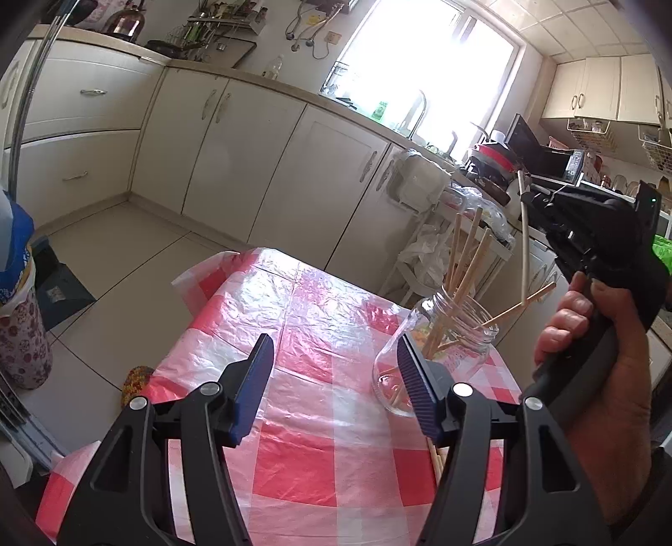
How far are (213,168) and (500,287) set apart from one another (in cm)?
140.3

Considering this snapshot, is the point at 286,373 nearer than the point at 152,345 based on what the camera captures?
Yes

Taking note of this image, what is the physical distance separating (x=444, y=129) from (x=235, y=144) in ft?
4.268

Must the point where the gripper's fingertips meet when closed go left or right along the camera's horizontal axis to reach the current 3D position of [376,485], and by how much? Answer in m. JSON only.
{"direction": "right", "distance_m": 0.031}

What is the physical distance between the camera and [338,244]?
1.120 m

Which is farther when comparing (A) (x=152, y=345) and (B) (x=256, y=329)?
(A) (x=152, y=345)

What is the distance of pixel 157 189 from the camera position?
3.273ft

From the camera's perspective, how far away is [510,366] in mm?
802

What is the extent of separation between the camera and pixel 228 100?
83.8 cm

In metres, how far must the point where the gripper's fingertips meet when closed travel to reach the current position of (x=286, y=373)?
0.095

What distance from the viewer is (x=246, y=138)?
3.018 ft

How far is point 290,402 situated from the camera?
179 millimetres

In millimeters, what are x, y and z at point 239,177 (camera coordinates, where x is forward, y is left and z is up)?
(993, 401, 407)

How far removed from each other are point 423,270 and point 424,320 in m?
0.732

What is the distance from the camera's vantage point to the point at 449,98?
1.315 m

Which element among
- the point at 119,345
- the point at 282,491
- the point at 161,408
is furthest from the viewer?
the point at 119,345

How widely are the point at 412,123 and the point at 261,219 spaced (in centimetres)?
111.9

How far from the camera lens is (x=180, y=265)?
881 millimetres

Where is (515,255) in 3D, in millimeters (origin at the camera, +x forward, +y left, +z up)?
(998, -854, 84)

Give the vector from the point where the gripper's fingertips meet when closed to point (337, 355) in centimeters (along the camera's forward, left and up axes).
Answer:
(12.3, -0.4, -4.9)

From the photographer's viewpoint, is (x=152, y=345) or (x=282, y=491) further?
(x=152, y=345)

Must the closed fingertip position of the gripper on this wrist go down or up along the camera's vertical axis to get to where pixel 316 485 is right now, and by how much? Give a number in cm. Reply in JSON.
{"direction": "down", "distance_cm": 10.3}

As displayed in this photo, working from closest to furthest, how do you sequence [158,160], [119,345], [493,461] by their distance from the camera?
1. [493,461]
2. [119,345]
3. [158,160]

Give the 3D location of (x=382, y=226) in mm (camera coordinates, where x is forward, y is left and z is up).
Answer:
(1072, -207, 199)

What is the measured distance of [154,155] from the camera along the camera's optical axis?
921 mm

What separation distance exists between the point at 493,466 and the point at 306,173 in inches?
41.57

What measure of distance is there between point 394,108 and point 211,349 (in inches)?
65.66
